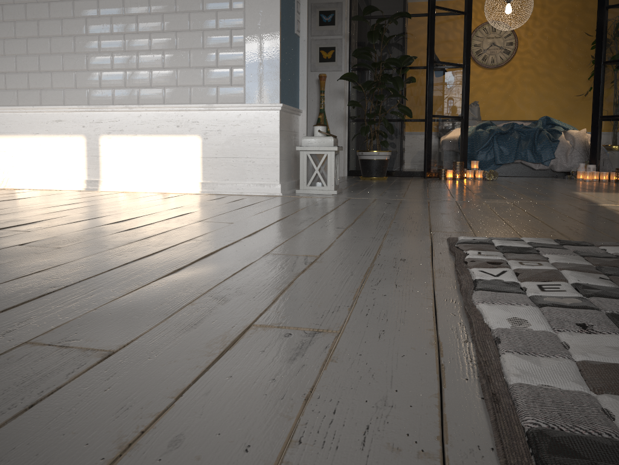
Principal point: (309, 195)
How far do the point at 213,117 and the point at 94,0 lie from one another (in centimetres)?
116

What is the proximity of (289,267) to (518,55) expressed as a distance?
7.90 meters

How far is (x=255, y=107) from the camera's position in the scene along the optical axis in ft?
11.4

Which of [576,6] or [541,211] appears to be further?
[576,6]

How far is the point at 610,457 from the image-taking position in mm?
501

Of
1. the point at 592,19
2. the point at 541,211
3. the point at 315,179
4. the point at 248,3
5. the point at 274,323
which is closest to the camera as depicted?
the point at 274,323

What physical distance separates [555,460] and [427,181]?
4870 millimetres

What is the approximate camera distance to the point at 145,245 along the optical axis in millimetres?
1674

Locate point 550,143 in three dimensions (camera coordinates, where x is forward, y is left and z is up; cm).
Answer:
(611, -276, 60)

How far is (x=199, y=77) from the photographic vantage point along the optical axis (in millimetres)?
3538

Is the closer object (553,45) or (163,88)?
(163,88)

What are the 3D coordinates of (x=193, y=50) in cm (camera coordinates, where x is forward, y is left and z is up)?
(354, 77, 96)

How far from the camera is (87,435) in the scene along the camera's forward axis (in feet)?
1.87

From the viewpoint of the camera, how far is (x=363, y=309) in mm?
1016

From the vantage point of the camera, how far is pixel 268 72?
344cm

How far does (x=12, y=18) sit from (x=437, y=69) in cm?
388

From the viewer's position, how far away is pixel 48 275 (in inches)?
50.1

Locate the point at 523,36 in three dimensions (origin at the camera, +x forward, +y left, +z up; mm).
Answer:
(8154, -3258, 2424)

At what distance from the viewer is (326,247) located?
1.68 m

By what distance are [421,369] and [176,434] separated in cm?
34

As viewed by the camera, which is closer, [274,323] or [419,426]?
[419,426]

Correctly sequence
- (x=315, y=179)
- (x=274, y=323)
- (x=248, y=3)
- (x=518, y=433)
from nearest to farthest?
(x=518, y=433) → (x=274, y=323) → (x=248, y=3) → (x=315, y=179)

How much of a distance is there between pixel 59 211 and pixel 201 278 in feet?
5.33
